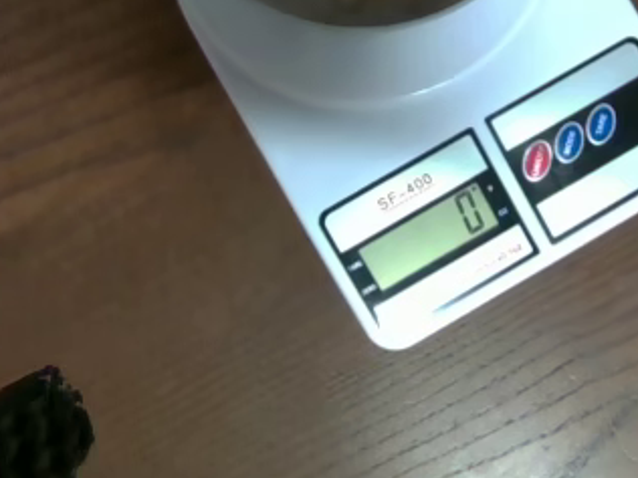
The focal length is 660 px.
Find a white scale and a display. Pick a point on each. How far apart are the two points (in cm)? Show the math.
White scale: pixel (473, 134), depth ≈ 25.0 cm
Display: pixel (459, 216), depth ≈ 25.1 cm
Gap in the image plane ≈ 3.2 cm
Depth gap = 25.1 − 25.0 = 0.1 cm
Straight-line distance = √(gap in the image plane² + depth gap²) = √(3.2² + 0.1²) = 3.2 cm
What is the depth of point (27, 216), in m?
0.264
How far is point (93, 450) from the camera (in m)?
0.260
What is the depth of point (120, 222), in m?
0.265
